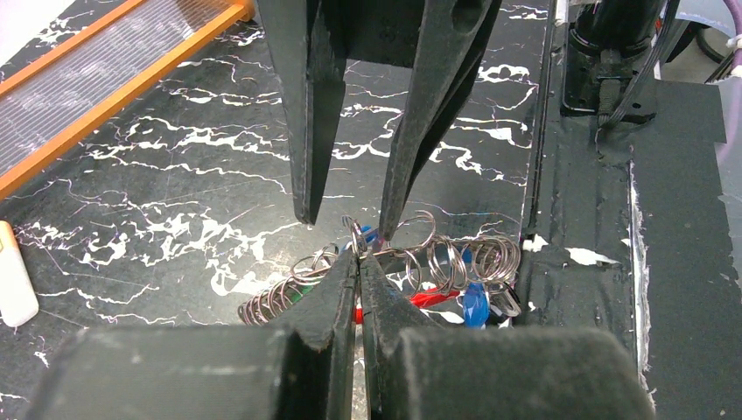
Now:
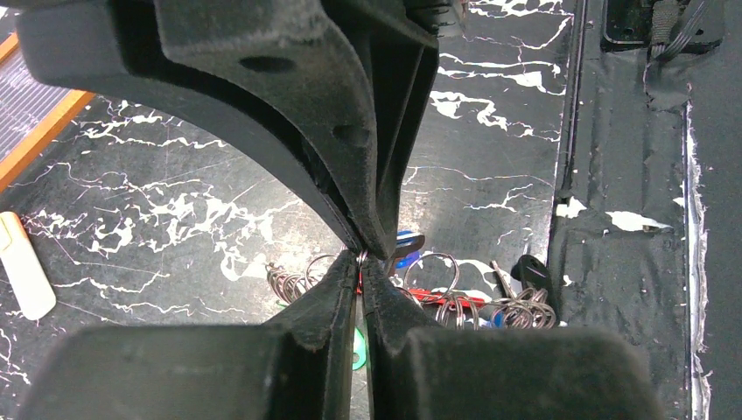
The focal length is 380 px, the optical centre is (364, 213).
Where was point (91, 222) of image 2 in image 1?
[85, 236]
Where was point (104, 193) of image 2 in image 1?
[102, 209]
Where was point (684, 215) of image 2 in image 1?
[630, 253]
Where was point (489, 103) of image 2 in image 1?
[466, 151]
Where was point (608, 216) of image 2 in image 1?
[567, 251]
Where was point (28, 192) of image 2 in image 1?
[24, 205]
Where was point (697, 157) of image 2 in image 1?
[639, 205]
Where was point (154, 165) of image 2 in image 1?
[155, 187]
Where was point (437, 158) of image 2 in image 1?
[420, 195]
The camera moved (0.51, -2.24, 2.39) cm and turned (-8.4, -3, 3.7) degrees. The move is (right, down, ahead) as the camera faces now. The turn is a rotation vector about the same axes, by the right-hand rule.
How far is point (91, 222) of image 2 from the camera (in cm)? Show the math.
Match in image 1: (85, 236)
Lens distortion: small
Without the rotation = (85, 236) rotated by (8.4, 3, -3.7) degrees = (115, 197)
Disparity in y = 197 − 222 = -25 px
Pixels from centre = 197 − 213 = -16 px
Depth = (focal length × move down − pixels from centre × move ahead) ÷ disparity = (380 × (-2.24) − (-16) × 2.39) ÷ (-25) = (-851.2 − (-38.24)) ÷ (-25) = -812.96 ÷ (-25) = 32.5 cm
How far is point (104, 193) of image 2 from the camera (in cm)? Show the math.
Match in image 1: (102, 209)
Lens distortion: small
Without the rotation = (102, 209) rotated by (8.4, 3, -3.7) degrees = (127, 170)
Disparity in x = 127 − 104 = 23 px
Pixels from centre = 127 − 364 = -237 px
Depth = (focal length × move right − pixels from centre × move ahead) ÷ disparity = (380 × 0.51 − (-237) × 2.39) ÷ 23 = (193.8 − (-566.43)) ÷ 23 = 760.23 ÷ 23 = 33.1 cm
